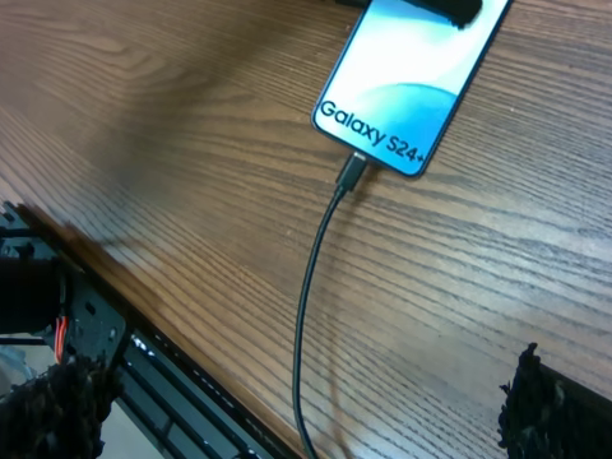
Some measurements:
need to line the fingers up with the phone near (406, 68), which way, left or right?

right

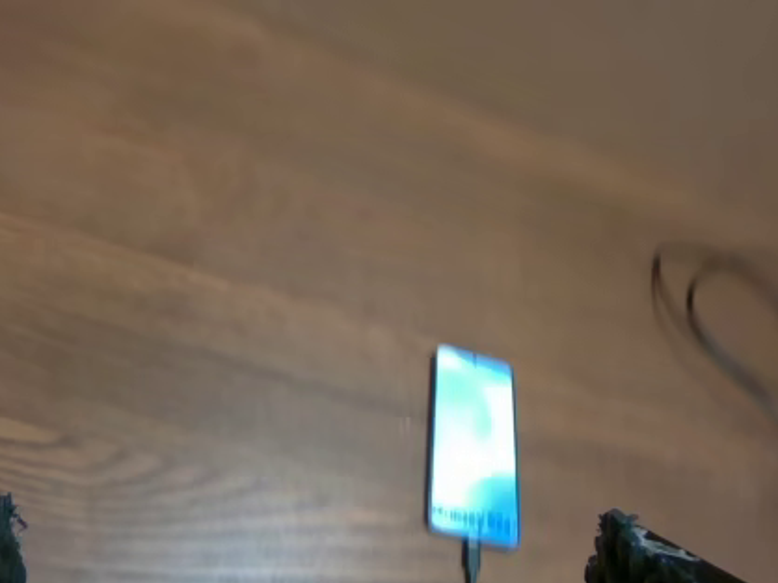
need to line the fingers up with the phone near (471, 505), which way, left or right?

right

